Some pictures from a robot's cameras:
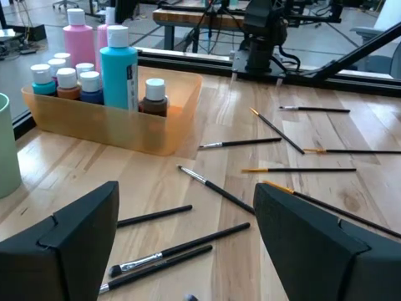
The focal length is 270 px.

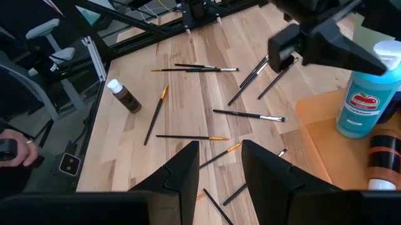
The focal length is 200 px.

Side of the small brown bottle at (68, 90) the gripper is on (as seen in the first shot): right
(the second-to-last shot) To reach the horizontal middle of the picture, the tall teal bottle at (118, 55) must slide right.
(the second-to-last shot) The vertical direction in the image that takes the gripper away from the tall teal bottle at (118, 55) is down.
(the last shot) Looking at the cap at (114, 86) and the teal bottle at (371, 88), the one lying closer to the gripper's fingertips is the teal bottle.
